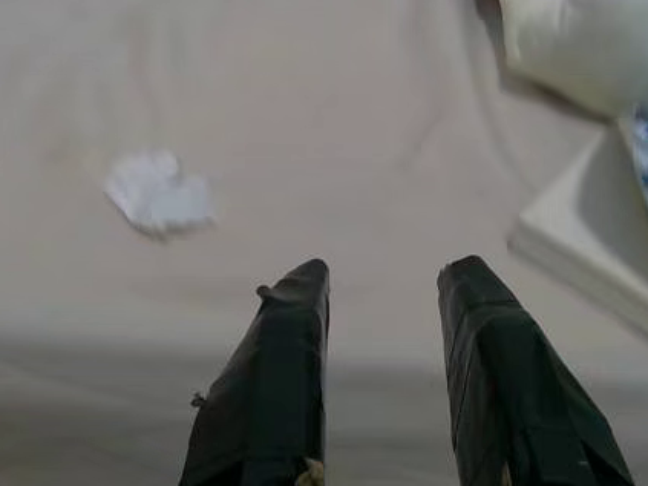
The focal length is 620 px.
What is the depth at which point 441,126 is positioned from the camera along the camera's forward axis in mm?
396

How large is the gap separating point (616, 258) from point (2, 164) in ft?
1.132

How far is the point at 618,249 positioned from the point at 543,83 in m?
0.146

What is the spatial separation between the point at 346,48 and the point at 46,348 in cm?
29.1

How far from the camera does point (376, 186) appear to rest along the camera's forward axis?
14.20 inches

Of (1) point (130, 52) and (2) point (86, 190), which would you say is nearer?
(2) point (86, 190)

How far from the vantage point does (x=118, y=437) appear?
32.5 cm

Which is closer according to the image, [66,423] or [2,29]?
[66,423]

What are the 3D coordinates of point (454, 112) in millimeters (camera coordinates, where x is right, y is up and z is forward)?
(86, 86, 405)

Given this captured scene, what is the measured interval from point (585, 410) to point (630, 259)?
0.272m

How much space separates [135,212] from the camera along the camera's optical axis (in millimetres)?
337

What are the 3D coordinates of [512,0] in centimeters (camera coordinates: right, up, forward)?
(13.7, 17.6, 43.9)

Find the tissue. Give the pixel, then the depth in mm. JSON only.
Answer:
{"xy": [160, 192], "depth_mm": 348}

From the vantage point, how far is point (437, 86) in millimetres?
423

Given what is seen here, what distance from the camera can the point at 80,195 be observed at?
0.347 meters

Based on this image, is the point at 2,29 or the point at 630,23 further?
the point at 2,29

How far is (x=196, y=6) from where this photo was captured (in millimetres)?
487

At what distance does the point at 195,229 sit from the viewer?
0.334 meters
